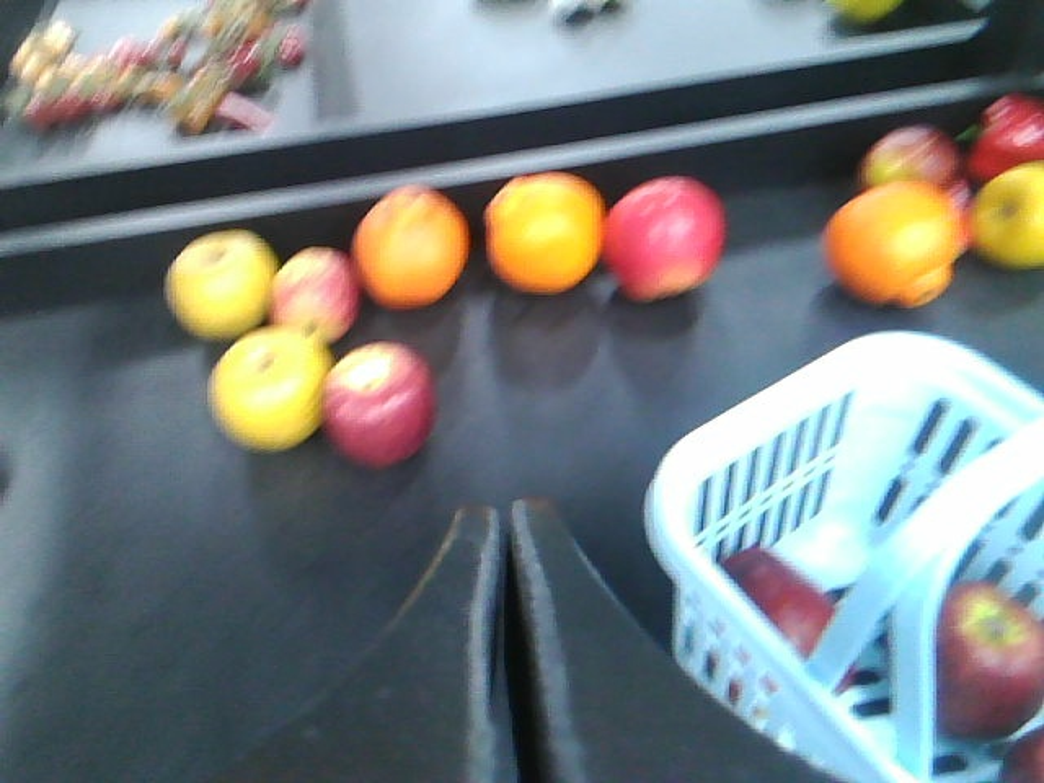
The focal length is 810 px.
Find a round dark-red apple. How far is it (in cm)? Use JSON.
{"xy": [664, 229], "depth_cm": 62.3}
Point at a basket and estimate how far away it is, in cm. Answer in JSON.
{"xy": [878, 465], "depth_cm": 47.2}
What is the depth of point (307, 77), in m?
0.99
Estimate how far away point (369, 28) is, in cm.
106.8
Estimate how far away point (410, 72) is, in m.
0.98
